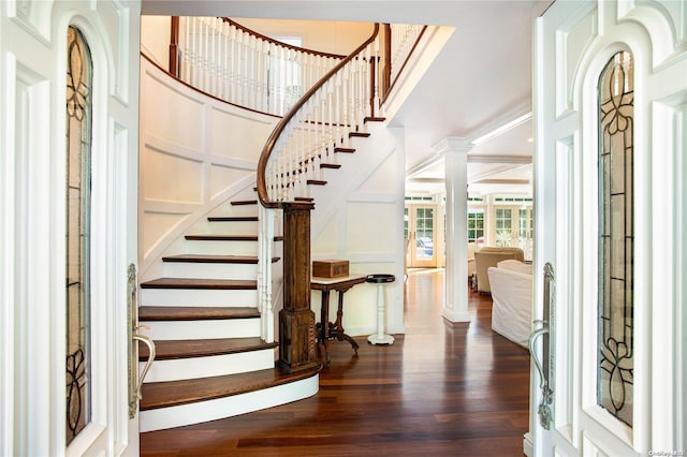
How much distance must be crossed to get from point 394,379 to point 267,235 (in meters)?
1.48

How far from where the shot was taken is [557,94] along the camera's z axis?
1.39m

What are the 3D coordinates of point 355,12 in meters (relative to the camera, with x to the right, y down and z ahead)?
(0.07, -1.14, 1.92)

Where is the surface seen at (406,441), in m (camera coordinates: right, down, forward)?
(0.34, 1.16, 1.99)

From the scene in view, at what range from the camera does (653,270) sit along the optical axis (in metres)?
0.94

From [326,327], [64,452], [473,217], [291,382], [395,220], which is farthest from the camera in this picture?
[473,217]

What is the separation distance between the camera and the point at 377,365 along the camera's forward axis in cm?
314

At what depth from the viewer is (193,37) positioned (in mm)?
3896

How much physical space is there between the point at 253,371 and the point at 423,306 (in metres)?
3.76

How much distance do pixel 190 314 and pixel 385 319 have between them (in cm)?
224

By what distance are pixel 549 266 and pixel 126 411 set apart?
5.28 feet

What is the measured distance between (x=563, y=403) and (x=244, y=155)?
383 centimetres

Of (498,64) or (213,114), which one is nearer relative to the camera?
(498,64)

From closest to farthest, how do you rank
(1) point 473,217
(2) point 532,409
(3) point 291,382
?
(2) point 532,409, (3) point 291,382, (1) point 473,217

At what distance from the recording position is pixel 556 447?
1.40 m

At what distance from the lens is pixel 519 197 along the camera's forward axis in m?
11.9

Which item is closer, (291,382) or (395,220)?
(291,382)

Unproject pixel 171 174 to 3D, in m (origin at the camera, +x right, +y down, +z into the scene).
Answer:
(-1.61, -0.51, 3.40)

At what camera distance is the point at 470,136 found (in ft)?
14.7

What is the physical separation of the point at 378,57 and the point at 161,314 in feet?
11.3

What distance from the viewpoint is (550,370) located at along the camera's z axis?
1.41m

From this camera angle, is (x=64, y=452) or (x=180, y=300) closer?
(x=64, y=452)

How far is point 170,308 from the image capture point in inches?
109
